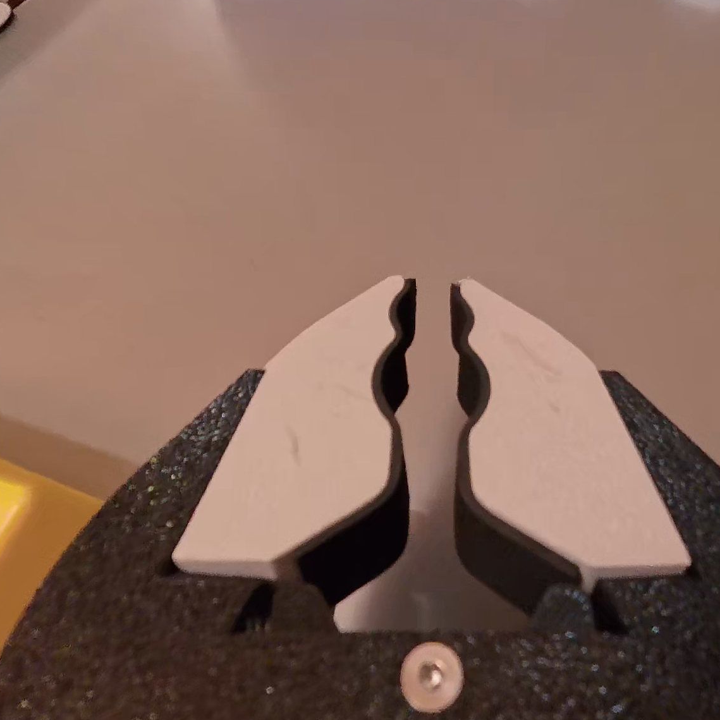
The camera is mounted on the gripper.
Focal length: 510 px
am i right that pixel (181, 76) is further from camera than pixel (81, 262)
yes
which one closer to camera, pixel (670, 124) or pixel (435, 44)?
pixel (670, 124)
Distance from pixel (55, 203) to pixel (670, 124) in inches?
12.2 inches
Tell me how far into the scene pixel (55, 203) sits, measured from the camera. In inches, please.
11.6 inches
